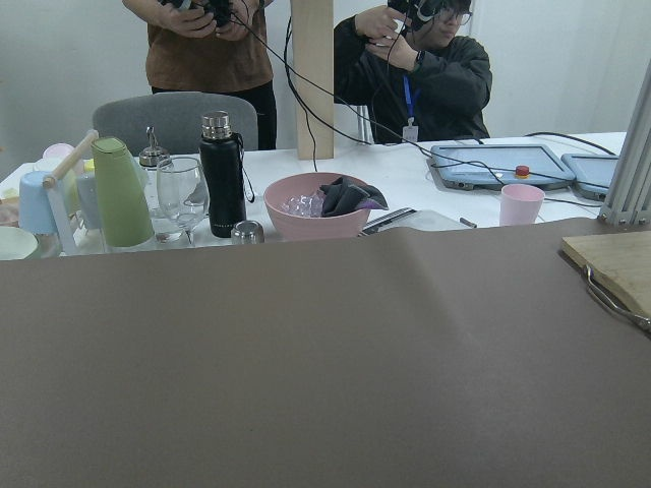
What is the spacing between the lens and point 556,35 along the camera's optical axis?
8.351 ft

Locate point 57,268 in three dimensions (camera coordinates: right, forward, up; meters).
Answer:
(-0.355, 0.624, -0.029)

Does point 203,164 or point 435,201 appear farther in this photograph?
point 435,201

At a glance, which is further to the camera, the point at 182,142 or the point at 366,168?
the point at 182,142

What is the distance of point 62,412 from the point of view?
16.82 inches

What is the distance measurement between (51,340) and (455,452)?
0.426m

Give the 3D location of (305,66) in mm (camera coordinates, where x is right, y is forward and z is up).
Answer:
(-50, 1152, 439)

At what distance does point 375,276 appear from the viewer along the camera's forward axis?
0.608 m

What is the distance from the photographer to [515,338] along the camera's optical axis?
50.7 cm

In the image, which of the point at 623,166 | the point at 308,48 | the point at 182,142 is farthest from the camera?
the point at 182,142

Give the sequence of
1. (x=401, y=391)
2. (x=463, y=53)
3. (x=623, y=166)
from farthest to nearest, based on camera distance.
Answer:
(x=463, y=53), (x=623, y=166), (x=401, y=391)

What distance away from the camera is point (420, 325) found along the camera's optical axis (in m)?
0.526

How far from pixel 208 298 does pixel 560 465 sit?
399 mm

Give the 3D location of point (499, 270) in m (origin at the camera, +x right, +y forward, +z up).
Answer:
(0.226, 0.616, -0.032)

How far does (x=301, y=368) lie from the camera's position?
471mm

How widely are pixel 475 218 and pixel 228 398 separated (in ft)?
2.264

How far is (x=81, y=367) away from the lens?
47.5cm

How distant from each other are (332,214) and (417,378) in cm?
38.5

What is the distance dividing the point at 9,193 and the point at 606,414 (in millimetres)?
1177

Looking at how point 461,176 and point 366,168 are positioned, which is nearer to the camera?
point 461,176

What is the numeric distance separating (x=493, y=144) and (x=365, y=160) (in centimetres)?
34.2

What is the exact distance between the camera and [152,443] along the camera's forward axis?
1.307 ft

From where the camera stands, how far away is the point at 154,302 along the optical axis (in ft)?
1.853
